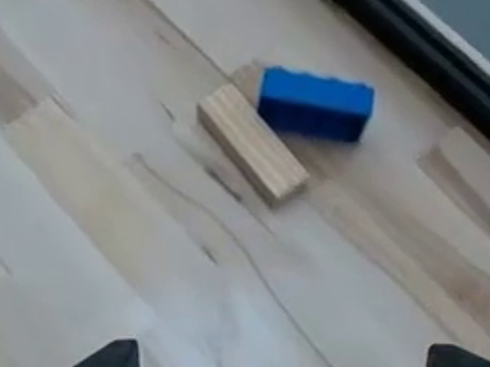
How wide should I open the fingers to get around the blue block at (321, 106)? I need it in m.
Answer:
roughly 0.03 m
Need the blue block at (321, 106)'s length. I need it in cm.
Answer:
roughly 6 cm
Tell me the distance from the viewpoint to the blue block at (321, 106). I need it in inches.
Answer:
roughly 14 in
